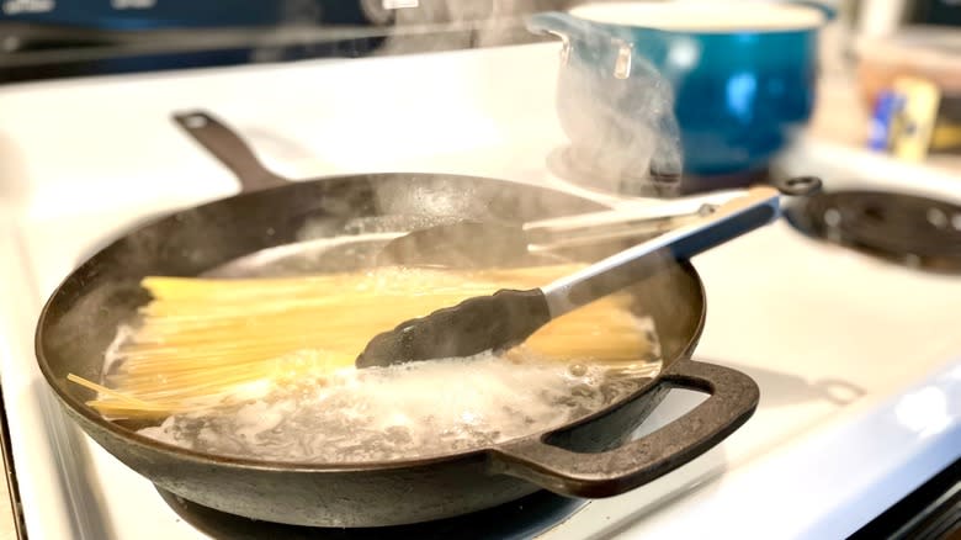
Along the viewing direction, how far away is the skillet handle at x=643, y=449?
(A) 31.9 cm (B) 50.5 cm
B
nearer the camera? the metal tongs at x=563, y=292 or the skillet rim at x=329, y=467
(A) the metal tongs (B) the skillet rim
B
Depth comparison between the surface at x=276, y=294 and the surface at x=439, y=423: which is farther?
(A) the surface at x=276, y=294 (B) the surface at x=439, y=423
A
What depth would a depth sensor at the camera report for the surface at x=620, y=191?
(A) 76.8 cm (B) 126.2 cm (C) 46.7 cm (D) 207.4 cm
A
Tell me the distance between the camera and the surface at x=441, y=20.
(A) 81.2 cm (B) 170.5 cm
A
